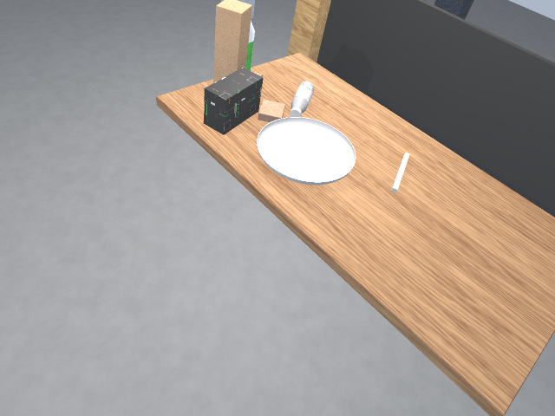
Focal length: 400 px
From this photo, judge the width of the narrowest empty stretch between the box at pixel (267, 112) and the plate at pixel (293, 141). 1.0 cm
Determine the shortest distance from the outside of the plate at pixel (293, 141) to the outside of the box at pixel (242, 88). 7.3 cm
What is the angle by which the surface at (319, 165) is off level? 0°
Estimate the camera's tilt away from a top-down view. 43°
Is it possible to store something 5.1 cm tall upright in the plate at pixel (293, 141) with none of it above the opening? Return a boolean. False
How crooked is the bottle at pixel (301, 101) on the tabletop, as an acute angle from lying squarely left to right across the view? 75°
